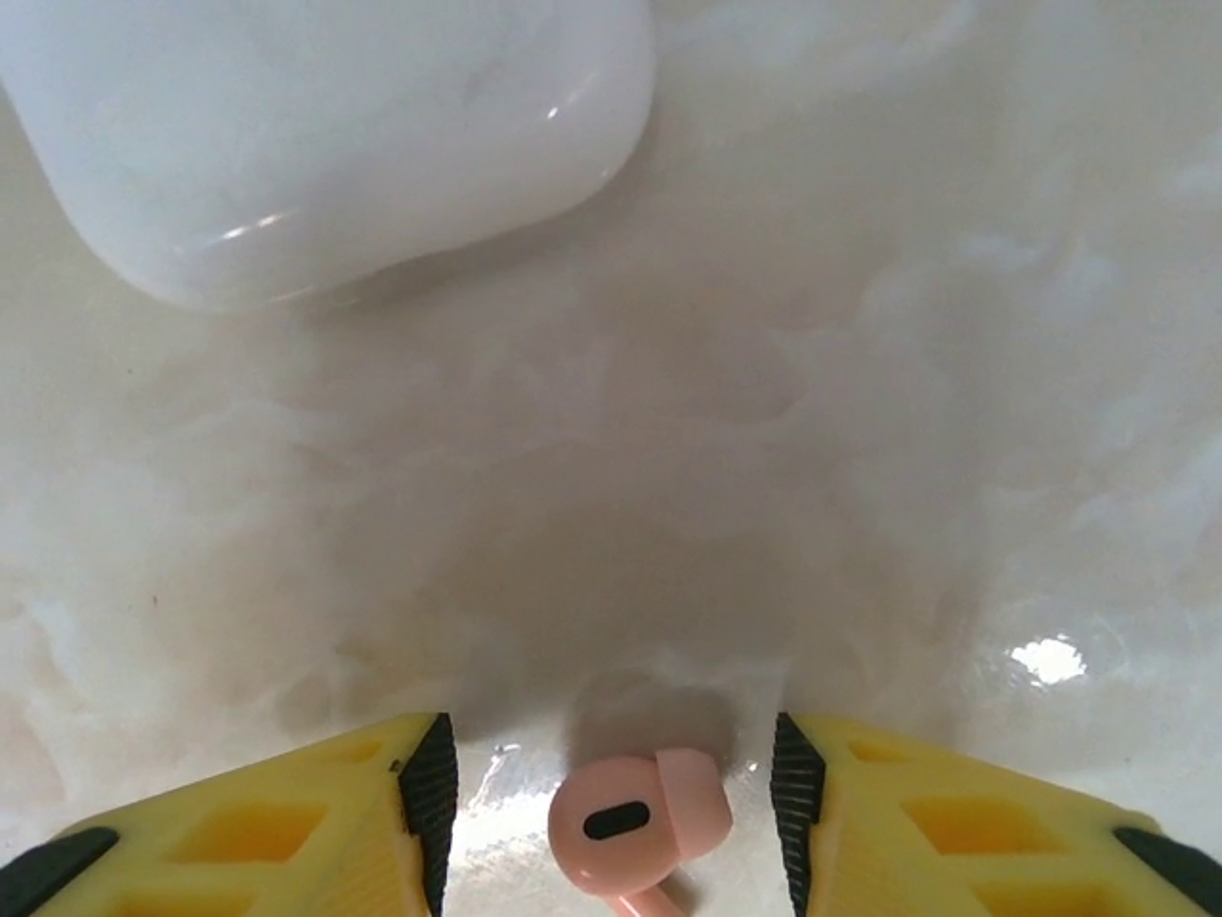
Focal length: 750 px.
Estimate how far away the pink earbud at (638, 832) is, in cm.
9.4
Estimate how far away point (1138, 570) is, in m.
0.088
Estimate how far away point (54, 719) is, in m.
0.103
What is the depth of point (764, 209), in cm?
8.2
